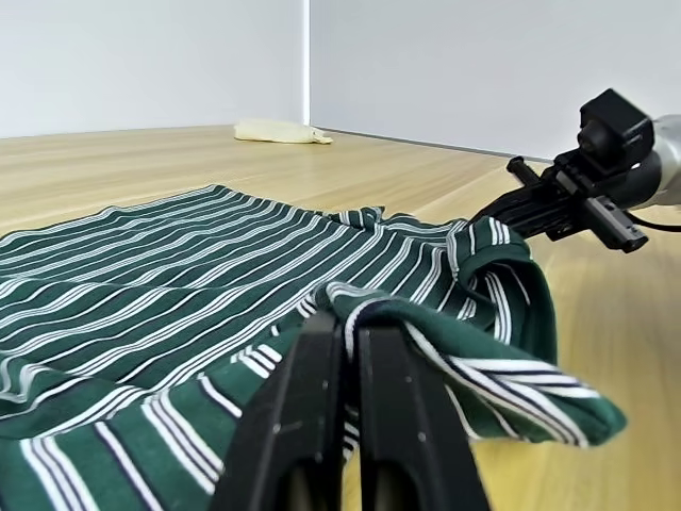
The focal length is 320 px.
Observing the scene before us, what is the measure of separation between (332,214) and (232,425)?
26.9 centimetres

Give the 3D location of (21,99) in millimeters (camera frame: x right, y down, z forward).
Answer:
(-565, -306, 545)

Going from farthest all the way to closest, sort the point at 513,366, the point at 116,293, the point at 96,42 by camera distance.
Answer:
1. the point at 96,42
2. the point at 116,293
3. the point at 513,366

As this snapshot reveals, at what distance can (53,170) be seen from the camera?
436 millimetres

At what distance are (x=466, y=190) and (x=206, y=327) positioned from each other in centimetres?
43.3

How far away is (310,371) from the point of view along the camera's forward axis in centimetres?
6.7

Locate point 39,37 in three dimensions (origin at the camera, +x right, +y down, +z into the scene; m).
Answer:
(-0.518, -0.401, 0.524)

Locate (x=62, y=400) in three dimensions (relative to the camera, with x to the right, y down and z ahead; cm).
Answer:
(-12.5, 5.5, 14.1)

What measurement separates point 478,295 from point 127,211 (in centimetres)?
34.9

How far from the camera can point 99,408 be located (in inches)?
5.69

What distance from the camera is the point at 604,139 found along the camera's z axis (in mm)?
235

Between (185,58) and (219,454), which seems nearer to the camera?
(219,454)

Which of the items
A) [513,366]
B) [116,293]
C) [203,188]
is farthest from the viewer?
[203,188]

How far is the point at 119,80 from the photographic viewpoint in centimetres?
64.0

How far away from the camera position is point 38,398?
138mm

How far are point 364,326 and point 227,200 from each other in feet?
1.15

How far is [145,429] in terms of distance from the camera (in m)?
0.13

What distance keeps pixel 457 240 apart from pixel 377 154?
50.9 centimetres

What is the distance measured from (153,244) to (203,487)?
0.757 feet

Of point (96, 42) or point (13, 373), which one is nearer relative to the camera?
point (13, 373)

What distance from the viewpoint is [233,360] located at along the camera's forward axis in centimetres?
15.3

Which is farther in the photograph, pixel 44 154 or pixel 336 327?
pixel 44 154

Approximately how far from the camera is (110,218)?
1.058 feet
